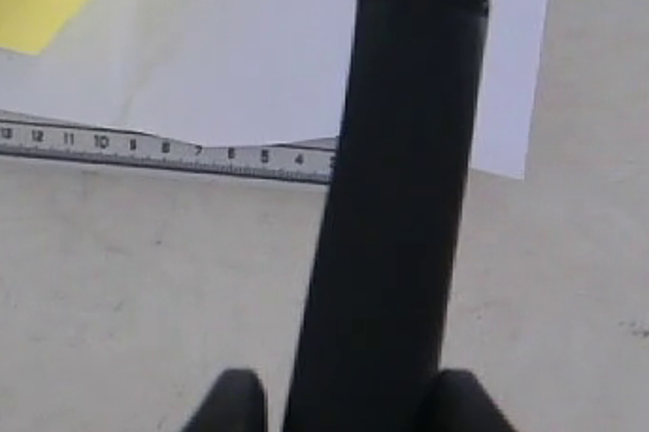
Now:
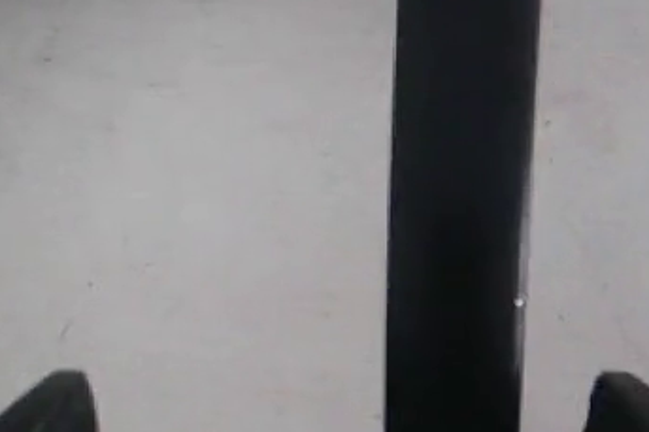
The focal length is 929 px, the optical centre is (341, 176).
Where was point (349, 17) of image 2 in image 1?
hidden
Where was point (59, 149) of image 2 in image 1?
[163, 303]
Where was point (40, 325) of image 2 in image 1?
[145, 416]
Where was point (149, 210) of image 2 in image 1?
[222, 348]
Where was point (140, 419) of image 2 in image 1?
out of view
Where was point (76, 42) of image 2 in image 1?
[178, 233]
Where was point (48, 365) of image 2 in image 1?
out of view
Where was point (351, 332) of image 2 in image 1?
out of view
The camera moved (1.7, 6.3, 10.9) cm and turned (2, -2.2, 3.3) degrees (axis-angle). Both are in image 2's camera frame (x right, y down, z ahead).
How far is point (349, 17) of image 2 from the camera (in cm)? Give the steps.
Same point in image 1: hidden, so can't triangulate
Depth by eye ~ 19.4 cm
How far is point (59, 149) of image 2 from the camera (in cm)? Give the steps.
Same point in image 1: (163, 303)
Lens distortion: small
With the camera's turn undone = (163, 303) rotated by (-2, 2.2, -3.3) degrees = (207, 344)
Parallax in y = 344 - 149 = 195 px
Pixels from centre = 344 - 176 = 168 px
Depth = (focal length * move down - pixels from centre * move ahead) / parallax = (929 * 6.3 - 168 * 10.9) / 195 = (5852.7 - 1831.2) / 195 = 4021.5 / 195 = 20.6 cm
